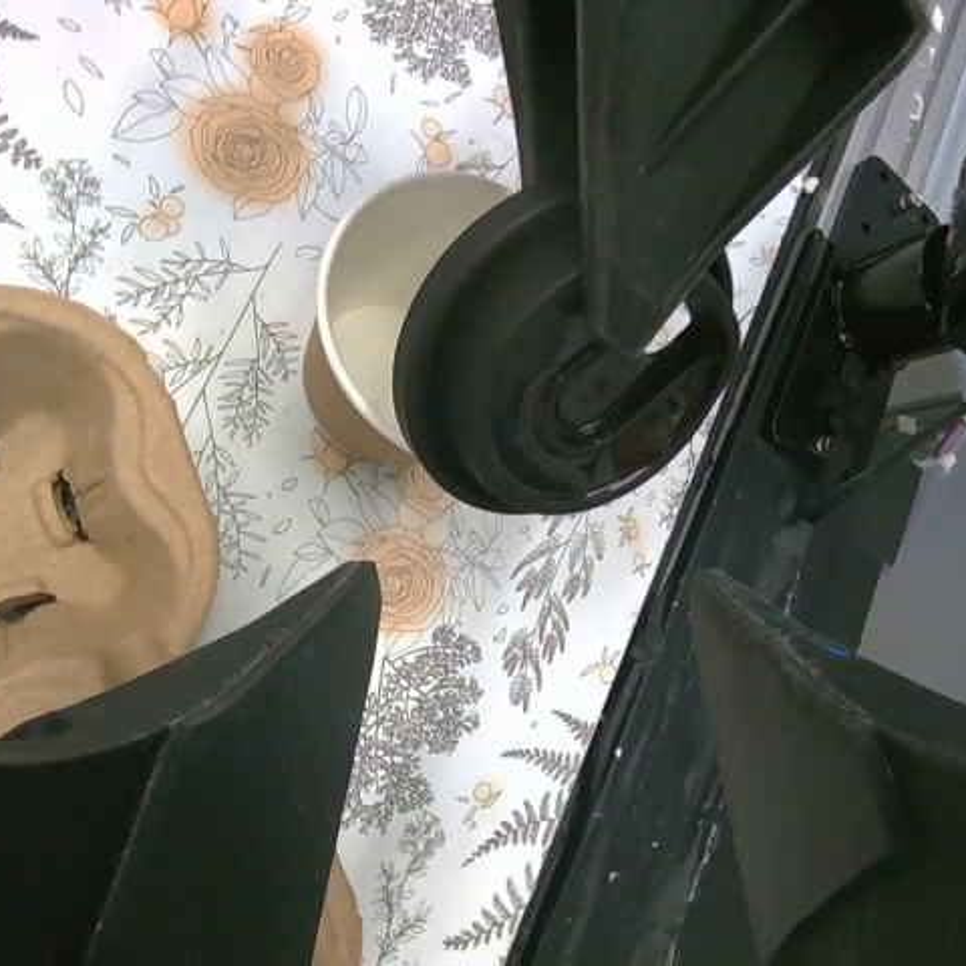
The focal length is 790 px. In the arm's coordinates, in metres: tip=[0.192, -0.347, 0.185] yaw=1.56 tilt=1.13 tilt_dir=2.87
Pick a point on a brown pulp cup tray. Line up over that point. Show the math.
Brown pulp cup tray: at (65, 558)
Where the gripper would land: (323, 609)
Gap right in the image ≈ -0.083 m
Gap up in the image ≈ 0.011 m
Image right, in the arm's axes = (cos(yaw), sin(yaw)) = (cos(1.56), sin(1.56)) = (0.011, 1.000)
Image up, in the arm's axes = (-sin(yaw), cos(yaw)) = (-1.000, 0.011)
Move = gap right × image right + gap up × image up = -0.083 × (0.011, 1.000) + 0.011 × (-1.000, 0.011) = (-0.012, -0.083) m
Target = tip + move = (0.192, -0.347) + (-0.012, -0.083) = (0.180, -0.430) m
Length of the move = √((-0.012)² + (-0.083)²) = 0.084 m
Lined up before the move (within 0.02 m)? 0.084 ≥ 0.02, so no
